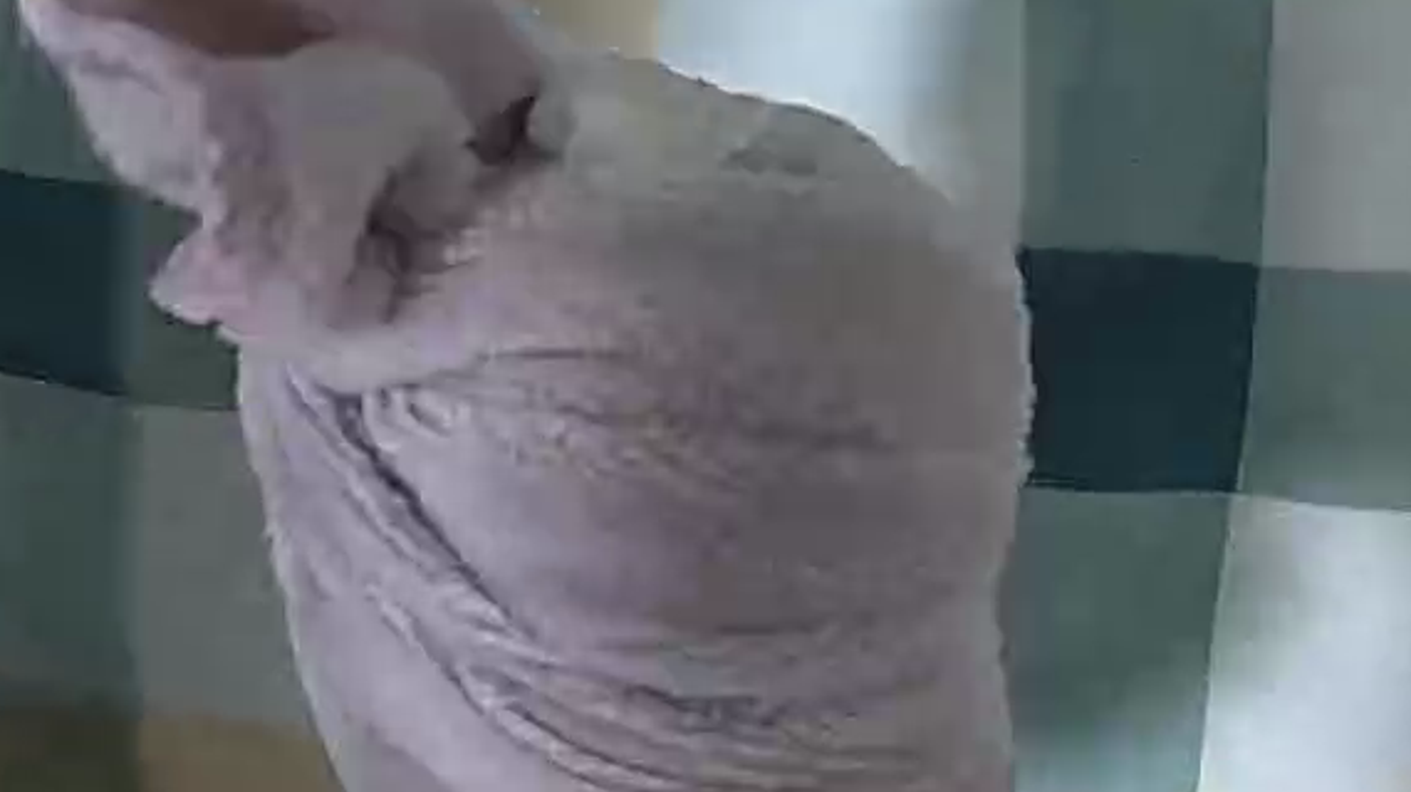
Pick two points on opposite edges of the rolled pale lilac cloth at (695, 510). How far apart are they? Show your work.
Actual size ≈ 4.2 cm
Endpoints: (285, 617), (1028, 425)
Size in pixels = √((1028 − 285)² + (617 − 425)²) = 767 px
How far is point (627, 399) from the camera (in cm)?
7.1
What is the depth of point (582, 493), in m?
0.072
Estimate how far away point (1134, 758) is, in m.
0.174
